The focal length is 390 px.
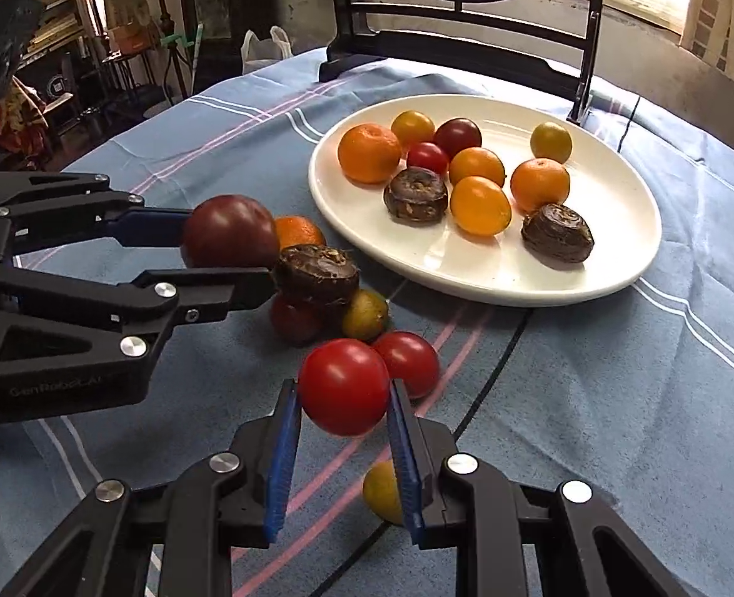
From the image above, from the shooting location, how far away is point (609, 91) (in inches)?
17.19

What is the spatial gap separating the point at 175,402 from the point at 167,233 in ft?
0.274

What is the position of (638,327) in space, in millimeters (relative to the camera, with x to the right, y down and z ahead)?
(163, 18, 188)

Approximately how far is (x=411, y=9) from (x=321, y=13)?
1099 mm

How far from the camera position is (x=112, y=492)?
0.059 m

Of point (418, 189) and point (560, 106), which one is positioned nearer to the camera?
point (418, 189)

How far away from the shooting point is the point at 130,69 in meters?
2.434

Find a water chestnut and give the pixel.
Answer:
(317, 271)

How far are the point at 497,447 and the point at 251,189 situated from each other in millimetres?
252

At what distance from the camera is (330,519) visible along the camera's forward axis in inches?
5.38

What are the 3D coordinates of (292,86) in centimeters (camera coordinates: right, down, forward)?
(-9.6, -28.5, 45.4)

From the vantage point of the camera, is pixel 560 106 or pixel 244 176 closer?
pixel 244 176

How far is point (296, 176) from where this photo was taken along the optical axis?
298 millimetres

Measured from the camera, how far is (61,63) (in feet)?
7.827

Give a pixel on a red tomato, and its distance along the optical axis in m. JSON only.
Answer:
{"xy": [342, 384], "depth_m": 0.107}

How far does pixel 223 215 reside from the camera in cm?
13.6

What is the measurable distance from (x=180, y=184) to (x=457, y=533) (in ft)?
1.019

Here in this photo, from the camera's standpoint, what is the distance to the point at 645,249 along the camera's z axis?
7.51 inches

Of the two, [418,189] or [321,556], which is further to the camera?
[418,189]
